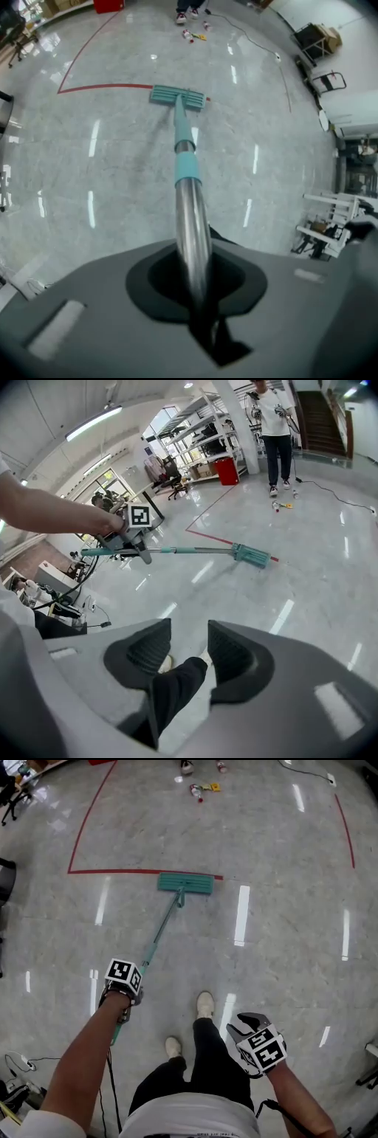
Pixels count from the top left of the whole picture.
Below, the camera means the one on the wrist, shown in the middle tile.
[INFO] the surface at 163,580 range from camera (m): 1.15
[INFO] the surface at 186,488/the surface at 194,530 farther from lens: surface at 186,488
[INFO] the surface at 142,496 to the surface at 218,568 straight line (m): 5.03
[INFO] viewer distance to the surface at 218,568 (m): 0.92
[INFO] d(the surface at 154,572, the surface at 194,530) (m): 0.74
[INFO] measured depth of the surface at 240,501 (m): 1.32
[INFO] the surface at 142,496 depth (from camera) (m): 4.13
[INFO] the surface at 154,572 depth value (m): 1.28
